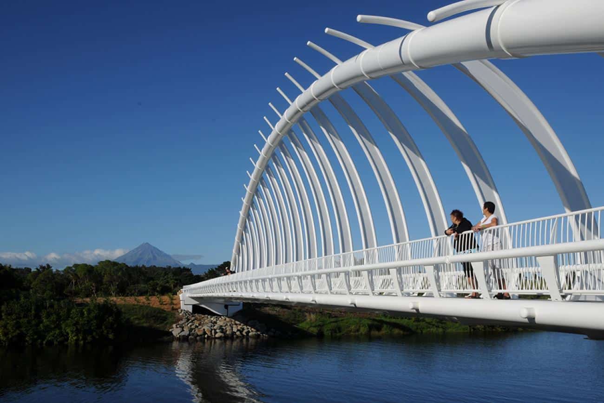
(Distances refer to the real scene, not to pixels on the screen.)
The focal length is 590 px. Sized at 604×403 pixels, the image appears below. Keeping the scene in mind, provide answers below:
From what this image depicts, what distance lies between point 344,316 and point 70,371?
23758 mm

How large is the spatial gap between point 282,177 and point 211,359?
1075 cm

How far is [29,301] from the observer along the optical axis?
3788 centimetres

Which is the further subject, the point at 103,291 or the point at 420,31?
the point at 103,291

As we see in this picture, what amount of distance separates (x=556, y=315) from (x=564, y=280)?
0.69 meters

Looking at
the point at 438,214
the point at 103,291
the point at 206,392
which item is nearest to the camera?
the point at 438,214

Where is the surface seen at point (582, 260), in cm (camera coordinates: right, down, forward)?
(379, 80, 797)

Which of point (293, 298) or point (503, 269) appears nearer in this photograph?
point (503, 269)

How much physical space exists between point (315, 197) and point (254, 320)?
63.0 feet

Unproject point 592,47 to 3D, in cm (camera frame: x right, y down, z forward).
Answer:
(342, -182, 696)

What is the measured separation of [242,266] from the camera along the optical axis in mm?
50781

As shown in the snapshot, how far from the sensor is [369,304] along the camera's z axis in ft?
43.8

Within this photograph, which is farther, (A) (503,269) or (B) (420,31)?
(B) (420,31)

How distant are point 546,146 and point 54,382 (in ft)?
70.6

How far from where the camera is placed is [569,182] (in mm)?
12234

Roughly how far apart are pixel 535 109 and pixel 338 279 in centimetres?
686

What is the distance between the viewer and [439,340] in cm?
3912

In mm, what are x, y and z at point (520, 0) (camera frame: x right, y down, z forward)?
(2955, -2713, 7977)

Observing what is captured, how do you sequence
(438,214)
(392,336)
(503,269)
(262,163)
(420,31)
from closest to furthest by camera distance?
(503,269) → (420,31) → (438,214) → (262,163) → (392,336)

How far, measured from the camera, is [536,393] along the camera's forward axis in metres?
20.9

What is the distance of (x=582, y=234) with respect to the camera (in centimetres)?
1246

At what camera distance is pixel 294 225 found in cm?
3259

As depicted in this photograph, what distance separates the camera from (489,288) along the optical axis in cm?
964
